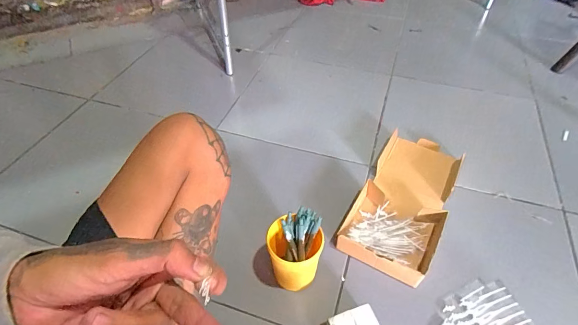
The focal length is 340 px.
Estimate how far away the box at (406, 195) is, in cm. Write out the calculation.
Edge pixels: (437, 142), (373, 268)
Real size ≈ 29.8 cm
Size in pixels = √((437 - 373)² + (268 - 142)²) = 141 px
Depth = focal length × real size / size in pixels = 340 × 29.8 / 141 = 71.9 cm
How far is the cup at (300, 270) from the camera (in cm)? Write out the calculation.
Edge pixels: (286, 214), (286, 290)
Real size ≈ 12.7 cm
Size in pixels = 290 - 214 = 76 px
Depth = focal length × real size / size in pixels = 340 × 12.7 / 76 = 56.8 cm
